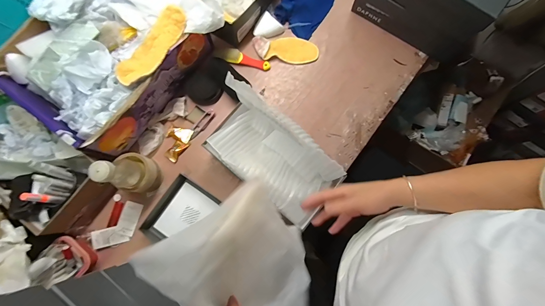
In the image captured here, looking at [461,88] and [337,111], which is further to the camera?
[461,88]

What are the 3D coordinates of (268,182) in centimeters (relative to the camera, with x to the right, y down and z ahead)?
(-0.9, 6.4, 57.0)

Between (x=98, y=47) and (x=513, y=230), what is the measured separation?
72.9cm

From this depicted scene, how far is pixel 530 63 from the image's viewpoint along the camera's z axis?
98.0 centimetres

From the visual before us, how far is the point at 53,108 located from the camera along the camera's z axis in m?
0.635

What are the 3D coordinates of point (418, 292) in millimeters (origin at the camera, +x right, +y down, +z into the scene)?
(146, 140, 262)

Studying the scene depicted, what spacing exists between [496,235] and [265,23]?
686mm

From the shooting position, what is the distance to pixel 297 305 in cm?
43.3

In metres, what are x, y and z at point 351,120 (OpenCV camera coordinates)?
(0.206, -0.085, 0.682)

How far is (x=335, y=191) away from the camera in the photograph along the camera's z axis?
0.458 metres

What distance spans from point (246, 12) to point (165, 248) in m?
0.612

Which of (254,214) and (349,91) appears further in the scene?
(349,91)

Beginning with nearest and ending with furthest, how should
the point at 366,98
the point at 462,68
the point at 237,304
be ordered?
the point at 237,304, the point at 366,98, the point at 462,68

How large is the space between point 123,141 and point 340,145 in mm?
544

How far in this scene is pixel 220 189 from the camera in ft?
2.218

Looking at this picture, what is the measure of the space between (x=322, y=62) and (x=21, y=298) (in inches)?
28.79

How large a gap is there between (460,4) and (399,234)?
50.0 centimetres

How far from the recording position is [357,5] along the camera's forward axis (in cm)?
71.9

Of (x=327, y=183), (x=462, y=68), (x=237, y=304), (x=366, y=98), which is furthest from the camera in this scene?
(x=462, y=68)

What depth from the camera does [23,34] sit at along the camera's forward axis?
0.586 meters

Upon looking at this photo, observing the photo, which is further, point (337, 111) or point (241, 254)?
point (337, 111)

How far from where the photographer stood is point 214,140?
1.906 feet

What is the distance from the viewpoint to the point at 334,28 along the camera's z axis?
0.733 metres
